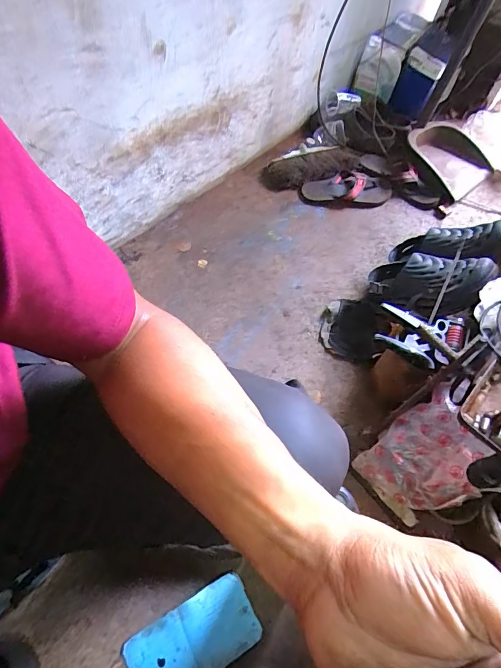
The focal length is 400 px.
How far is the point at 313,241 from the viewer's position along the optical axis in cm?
105.4

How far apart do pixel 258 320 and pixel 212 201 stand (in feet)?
1.34

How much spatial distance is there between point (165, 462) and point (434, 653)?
7.06 inches

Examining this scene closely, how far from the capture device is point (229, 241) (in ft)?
3.38

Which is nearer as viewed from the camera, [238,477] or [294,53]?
[238,477]

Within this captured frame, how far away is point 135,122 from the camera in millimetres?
797

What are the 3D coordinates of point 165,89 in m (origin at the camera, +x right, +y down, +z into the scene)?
(-0.172, -0.492, 0.808)

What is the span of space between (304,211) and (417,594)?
1.04 m

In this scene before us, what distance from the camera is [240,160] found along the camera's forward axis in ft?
3.70

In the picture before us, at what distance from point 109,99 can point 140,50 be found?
10.5 centimetres

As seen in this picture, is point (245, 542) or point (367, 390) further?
point (367, 390)

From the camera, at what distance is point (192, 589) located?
0.62 meters

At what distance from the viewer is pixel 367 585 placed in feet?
0.55

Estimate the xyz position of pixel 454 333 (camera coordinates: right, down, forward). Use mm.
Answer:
(360, 0, 708)

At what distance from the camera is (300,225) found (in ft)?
3.56

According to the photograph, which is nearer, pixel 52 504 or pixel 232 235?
pixel 52 504

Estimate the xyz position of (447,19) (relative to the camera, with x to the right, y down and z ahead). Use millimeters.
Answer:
(539, -862, 1096)

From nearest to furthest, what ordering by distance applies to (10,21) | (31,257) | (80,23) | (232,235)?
(31,257) < (10,21) < (80,23) < (232,235)

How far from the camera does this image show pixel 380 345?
2.727 ft

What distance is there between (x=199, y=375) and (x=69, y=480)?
257 mm

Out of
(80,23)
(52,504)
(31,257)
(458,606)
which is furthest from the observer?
(80,23)

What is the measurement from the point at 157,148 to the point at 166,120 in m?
0.06

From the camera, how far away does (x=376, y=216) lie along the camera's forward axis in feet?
3.64
